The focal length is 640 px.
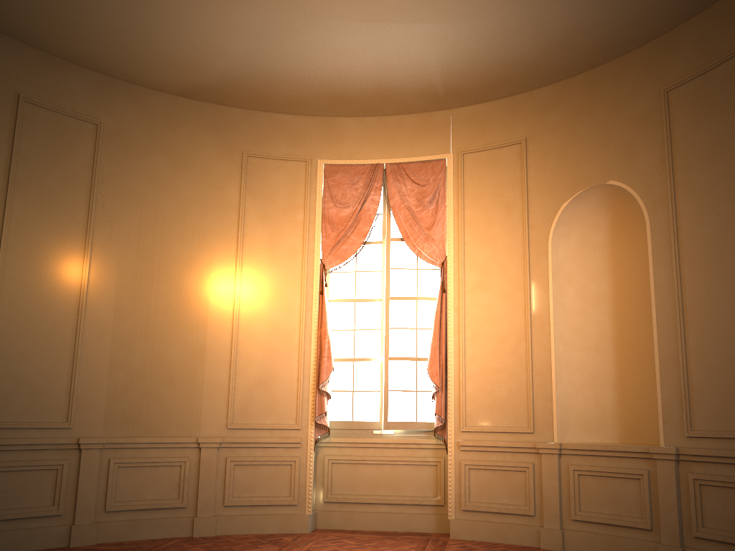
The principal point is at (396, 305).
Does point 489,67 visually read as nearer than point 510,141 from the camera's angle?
Yes

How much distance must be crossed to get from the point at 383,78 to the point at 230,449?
382cm

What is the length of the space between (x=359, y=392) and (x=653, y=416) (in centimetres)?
278

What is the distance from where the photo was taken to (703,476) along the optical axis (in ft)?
15.1

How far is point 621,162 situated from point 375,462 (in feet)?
11.9

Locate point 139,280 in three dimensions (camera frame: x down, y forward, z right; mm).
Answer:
(-232, 5961, -2410)

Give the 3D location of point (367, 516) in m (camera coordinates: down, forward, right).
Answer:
(2.08, 6.24, -0.29)

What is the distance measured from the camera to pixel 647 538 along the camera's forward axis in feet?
16.1

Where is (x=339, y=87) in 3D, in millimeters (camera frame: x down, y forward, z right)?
(-2127, 6217, -557)

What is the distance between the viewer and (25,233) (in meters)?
5.38

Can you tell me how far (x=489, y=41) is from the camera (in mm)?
5440

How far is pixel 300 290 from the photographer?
6460 millimetres

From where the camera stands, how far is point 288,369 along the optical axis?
20.7 ft

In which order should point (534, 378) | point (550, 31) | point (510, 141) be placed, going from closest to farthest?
point (550, 31)
point (534, 378)
point (510, 141)

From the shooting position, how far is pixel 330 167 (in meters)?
6.73

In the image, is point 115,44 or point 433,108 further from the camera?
point 433,108

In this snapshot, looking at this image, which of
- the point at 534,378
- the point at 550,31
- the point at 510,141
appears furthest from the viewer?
the point at 510,141

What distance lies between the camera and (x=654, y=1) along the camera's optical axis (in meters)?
4.90

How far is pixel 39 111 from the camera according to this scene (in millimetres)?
5573

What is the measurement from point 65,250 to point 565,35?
469cm

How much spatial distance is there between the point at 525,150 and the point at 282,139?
8.27 ft

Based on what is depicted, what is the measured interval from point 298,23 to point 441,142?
1.97 metres
